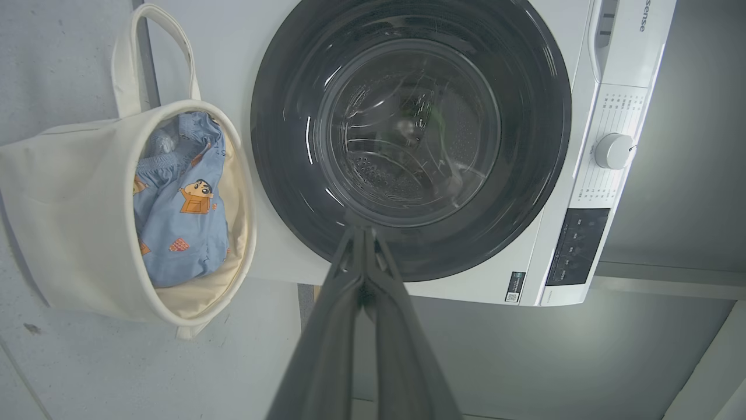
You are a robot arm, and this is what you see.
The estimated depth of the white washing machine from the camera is 0.550 metres.
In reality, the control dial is 0.057 metres wide.
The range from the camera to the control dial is 0.451 metres.
